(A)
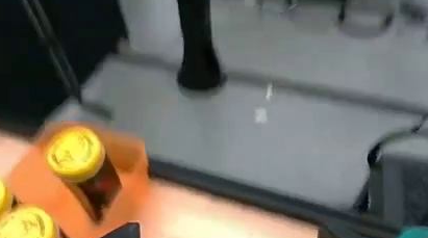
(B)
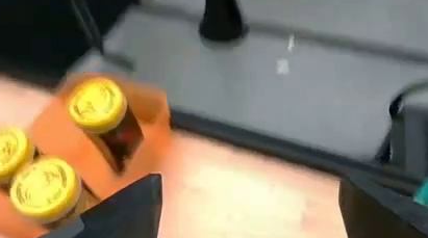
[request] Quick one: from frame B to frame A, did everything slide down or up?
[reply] down
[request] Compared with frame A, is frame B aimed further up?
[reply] no
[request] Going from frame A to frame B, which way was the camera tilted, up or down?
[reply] down
